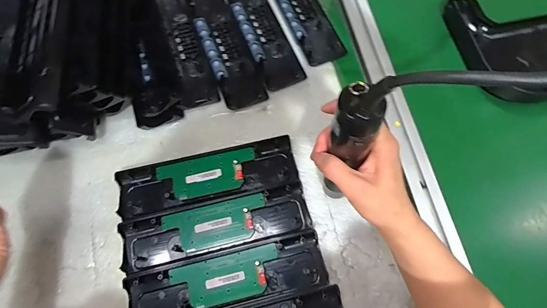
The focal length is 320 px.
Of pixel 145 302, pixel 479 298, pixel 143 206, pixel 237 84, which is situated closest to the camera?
pixel 479 298

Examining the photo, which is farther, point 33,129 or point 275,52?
point 275,52

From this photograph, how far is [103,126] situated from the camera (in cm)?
48.7

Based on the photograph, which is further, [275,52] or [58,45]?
[275,52]

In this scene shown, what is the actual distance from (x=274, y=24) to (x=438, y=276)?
440 mm

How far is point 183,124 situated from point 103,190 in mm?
146

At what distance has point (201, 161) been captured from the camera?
17.84 inches

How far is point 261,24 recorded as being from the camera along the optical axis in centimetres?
54.4

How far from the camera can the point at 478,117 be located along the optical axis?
533 millimetres

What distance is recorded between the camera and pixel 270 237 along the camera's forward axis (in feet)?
1.39

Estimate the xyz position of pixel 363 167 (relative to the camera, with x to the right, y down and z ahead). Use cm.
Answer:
(8.3, 1.2, 29.7)

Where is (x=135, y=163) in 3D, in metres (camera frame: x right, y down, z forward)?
(-0.201, 0.014, 0.470)

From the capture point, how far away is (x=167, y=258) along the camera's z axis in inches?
16.30

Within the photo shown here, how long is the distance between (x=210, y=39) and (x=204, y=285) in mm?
375

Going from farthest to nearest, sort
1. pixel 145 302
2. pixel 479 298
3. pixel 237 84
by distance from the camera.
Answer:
1. pixel 237 84
2. pixel 145 302
3. pixel 479 298

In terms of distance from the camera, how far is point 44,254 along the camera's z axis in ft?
1.41

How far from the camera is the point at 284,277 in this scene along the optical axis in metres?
0.41

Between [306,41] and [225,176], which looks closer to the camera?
[225,176]

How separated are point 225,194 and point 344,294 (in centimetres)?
20.1

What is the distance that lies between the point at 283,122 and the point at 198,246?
0.22 metres

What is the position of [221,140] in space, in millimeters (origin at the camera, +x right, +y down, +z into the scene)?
(-79, -21, 484)

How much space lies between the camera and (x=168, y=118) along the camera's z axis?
0.48 metres

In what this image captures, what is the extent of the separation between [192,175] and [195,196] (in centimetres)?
2.9
